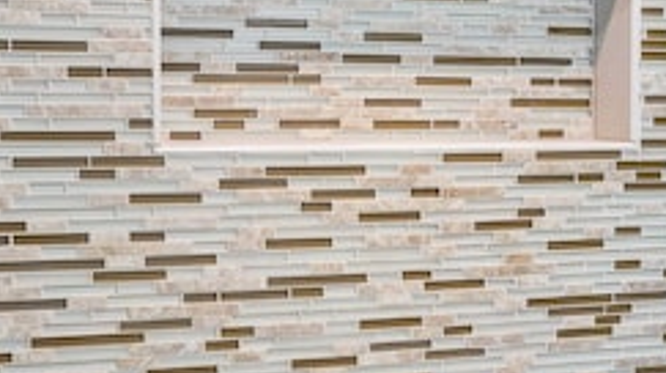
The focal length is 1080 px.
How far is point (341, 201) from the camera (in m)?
1.163
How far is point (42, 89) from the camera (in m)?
1.087
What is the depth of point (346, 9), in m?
1.241
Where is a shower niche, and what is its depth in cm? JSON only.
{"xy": [390, 37], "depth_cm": 125.4}
